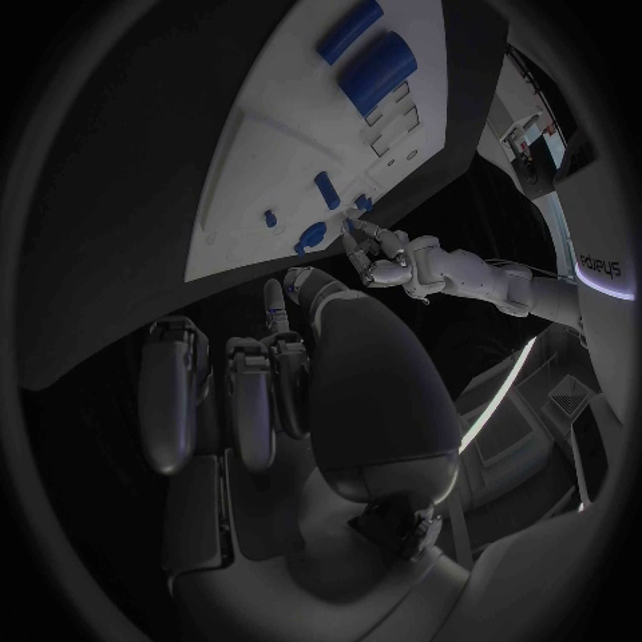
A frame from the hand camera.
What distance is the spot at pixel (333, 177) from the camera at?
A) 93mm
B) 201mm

B)

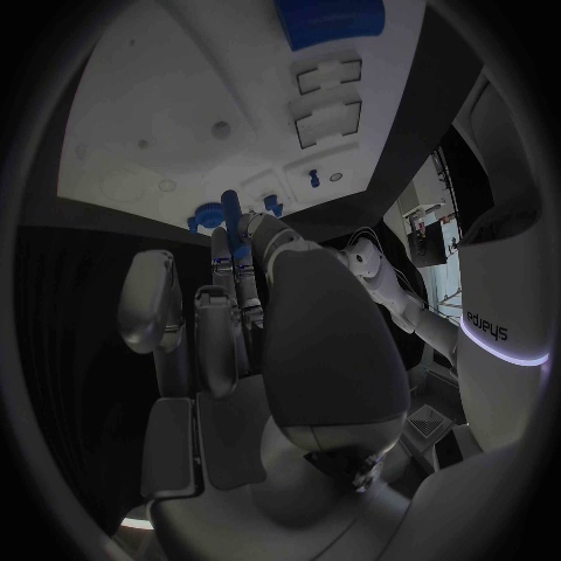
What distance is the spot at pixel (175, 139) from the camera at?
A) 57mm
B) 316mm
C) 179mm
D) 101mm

D)

